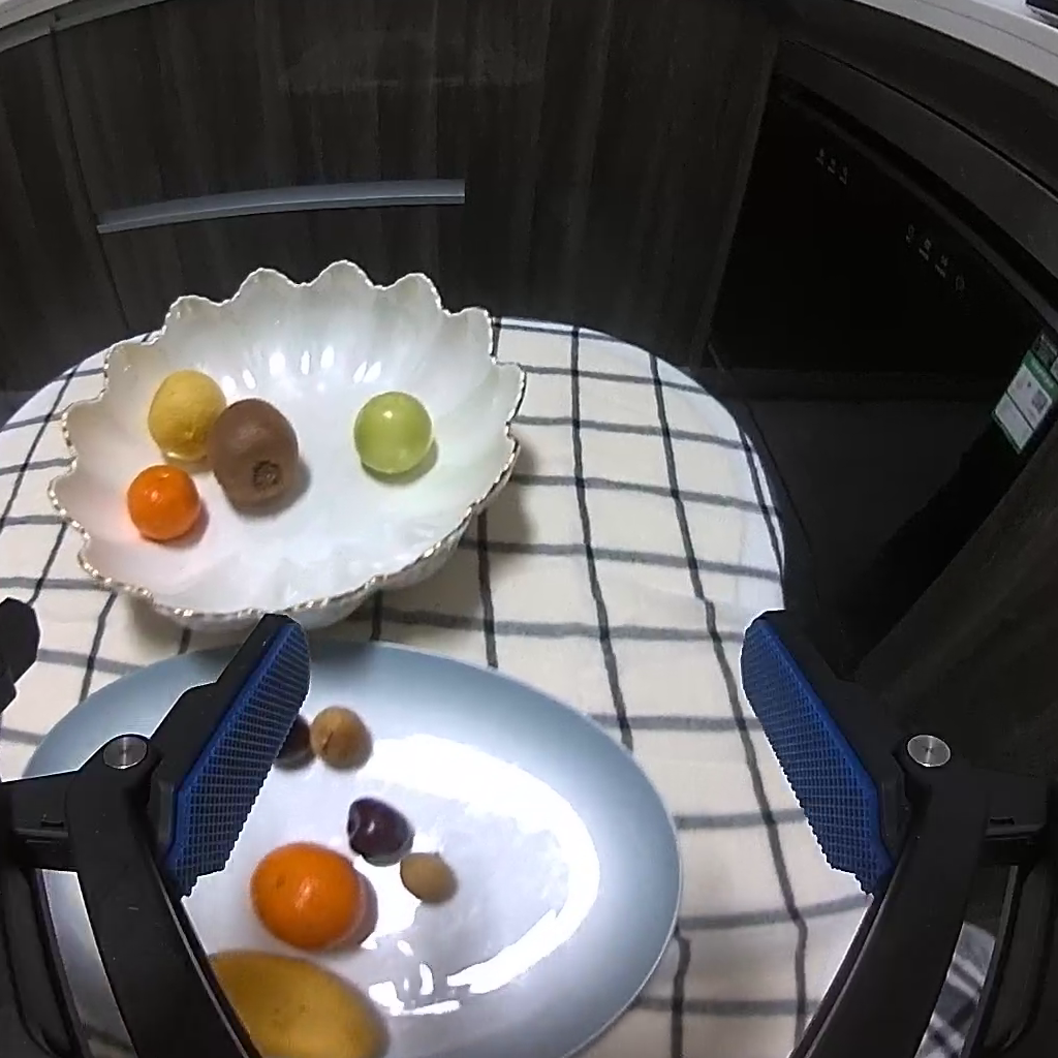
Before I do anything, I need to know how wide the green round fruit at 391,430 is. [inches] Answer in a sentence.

Side to side, the width of the green round fruit at 391,430 is about 1.9 in.

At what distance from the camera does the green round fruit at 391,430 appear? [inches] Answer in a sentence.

The camera sees the green round fruit at 391,430 at a depth of 14.5 in.

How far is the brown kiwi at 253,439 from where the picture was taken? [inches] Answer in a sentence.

The distance from the camera to the brown kiwi at 253,439 is 13.5 in.

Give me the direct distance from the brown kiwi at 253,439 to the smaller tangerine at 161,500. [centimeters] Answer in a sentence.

Taking depth into account, the brown kiwi at 253,439 and the smaller tangerine at 161,500 are 6.7 cm apart.

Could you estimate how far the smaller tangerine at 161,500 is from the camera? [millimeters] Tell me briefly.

The depth of the smaller tangerine at 161,500 is 324 mm.

